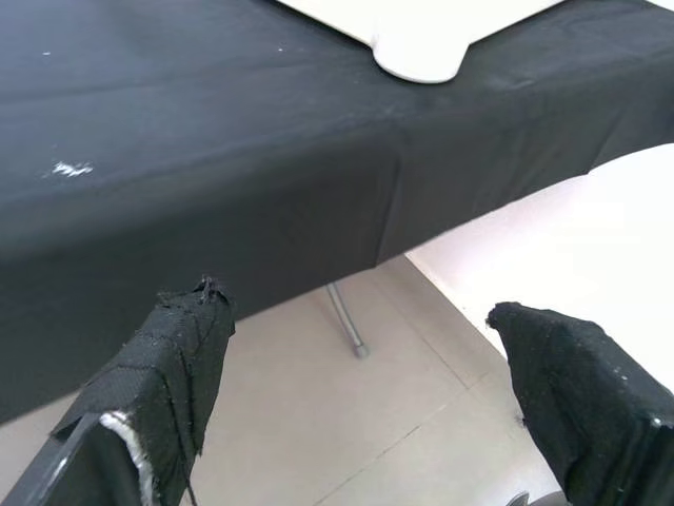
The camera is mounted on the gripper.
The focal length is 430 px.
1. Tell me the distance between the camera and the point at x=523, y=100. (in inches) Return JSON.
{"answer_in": 11.8}
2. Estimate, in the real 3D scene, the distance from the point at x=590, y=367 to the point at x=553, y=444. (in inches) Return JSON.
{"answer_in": 0.8}
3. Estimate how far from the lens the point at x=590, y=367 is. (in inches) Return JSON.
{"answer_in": 2.8}
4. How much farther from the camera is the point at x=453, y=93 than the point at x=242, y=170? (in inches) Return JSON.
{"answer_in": 2.5}
